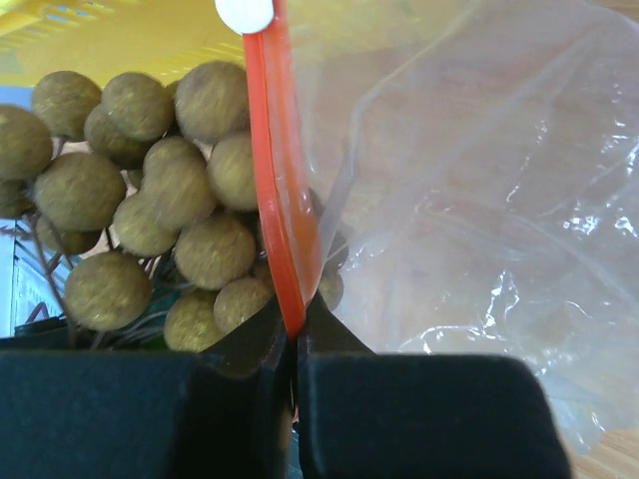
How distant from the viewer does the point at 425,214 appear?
30.4 cm

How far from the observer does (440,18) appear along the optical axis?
0.283m

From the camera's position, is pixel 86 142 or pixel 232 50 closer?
pixel 86 142

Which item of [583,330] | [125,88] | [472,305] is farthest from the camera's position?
[472,305]

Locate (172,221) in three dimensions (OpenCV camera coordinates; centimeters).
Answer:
(-4.7, -0.5, 12.5)

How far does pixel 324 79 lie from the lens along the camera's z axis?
1.033 ft

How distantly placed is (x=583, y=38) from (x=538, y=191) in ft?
0.327

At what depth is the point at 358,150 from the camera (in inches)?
12.75

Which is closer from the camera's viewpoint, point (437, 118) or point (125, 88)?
point (125, 88)

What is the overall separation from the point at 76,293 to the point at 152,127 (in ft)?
0.199

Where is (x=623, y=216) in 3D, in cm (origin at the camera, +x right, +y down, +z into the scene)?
(19.3, -1.3, 24.1)

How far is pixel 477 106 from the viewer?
28.4cm

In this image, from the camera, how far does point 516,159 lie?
0.272m

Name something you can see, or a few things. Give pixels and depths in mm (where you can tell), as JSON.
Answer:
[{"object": "unsealed zipper", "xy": [271, 179]}, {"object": "zip-top bag", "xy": [480, 201], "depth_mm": 284}]

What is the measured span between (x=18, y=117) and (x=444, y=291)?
0.277 meters

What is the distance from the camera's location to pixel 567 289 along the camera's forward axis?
260 mm

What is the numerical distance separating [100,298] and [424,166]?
248mm

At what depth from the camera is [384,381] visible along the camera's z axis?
0.032 m
